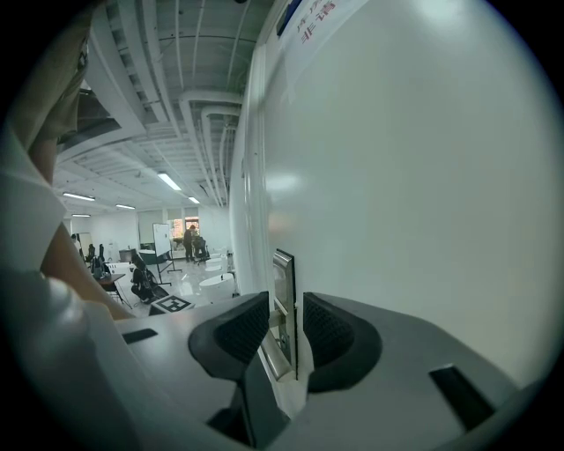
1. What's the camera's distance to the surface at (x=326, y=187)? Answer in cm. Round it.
The depth is 12 cm.
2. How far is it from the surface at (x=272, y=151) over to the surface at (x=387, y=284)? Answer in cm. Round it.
That's roughly 28 cm.
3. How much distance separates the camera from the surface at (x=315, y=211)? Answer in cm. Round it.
15 cm from the camera.
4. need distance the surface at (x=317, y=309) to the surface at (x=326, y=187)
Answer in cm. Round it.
Roughly 11 cm in a straight line.
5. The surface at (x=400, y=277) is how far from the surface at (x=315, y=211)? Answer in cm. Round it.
They're about 10 cm apart.
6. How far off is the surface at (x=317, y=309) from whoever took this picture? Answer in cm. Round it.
That's 9 cm.
